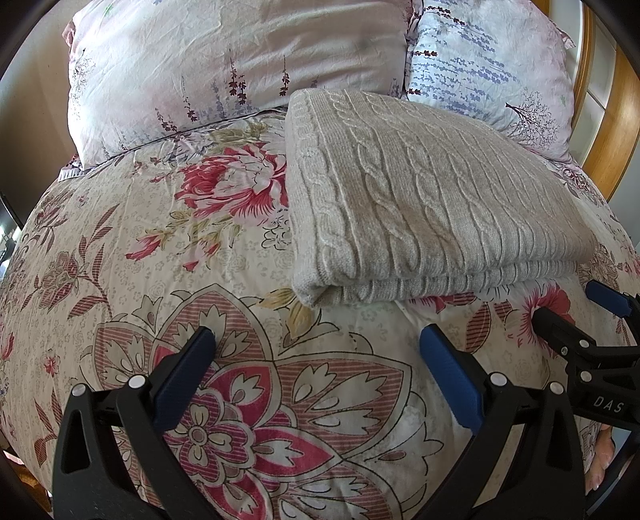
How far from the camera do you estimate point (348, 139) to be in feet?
0.406

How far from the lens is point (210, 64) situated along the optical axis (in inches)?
7.22

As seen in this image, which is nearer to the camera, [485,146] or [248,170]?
[485,146]

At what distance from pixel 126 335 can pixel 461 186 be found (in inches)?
8.42

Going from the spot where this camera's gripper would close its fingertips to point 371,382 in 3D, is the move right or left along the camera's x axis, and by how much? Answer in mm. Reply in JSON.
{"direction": "right", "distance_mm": 23}

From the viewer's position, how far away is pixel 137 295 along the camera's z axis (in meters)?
0.125

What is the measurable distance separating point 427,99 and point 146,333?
385 mm

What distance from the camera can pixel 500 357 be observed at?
98 millimetres

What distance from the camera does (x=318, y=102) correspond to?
162 millimetres

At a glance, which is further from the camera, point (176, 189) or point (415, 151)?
point (176, 189)

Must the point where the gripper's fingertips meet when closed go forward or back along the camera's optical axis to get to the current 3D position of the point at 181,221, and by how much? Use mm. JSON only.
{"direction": "forward", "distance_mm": 30}

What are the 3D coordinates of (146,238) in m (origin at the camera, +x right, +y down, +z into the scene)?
(-0.131, -0.018, 0.153)

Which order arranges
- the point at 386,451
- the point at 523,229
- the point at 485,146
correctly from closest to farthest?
1. the point at 386,451
2. the point at 523,229
3. the point at 485,146

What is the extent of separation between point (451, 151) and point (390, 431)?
159 mm

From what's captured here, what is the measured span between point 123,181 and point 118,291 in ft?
0.522

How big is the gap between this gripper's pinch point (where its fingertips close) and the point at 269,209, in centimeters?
8.6

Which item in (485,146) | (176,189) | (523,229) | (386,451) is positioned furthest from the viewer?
(176,189)

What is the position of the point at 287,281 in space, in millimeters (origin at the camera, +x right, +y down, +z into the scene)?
(-17, 10, 131)

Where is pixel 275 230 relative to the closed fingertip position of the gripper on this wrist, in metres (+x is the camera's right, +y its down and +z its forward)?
(-0.027, -0.054, 0.021)

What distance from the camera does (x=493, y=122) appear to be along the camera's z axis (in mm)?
252

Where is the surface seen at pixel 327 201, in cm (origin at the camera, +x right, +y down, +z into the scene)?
(0.4, -2.7, 10.8)

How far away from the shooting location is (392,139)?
0.124 meters

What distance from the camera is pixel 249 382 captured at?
3.87 inches

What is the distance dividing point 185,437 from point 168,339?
5.3 cm

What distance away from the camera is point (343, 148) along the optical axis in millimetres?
121

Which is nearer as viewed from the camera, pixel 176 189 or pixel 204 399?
pixel 204 399

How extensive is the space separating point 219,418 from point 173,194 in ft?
0.588
